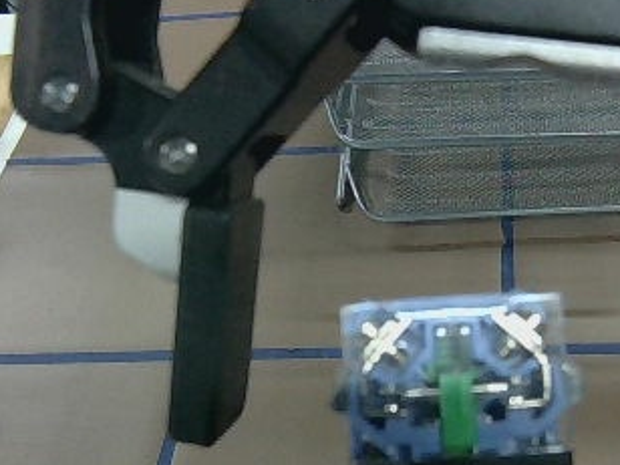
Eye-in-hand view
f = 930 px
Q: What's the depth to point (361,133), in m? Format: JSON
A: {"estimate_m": 0.844}
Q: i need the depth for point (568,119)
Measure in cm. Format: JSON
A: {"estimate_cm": 80.1}
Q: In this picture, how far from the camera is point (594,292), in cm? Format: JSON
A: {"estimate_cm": 68.9}
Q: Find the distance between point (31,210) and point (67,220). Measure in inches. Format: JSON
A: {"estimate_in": 1.6}
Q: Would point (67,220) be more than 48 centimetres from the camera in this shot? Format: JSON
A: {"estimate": true}
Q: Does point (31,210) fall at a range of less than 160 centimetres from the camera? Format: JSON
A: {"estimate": true}
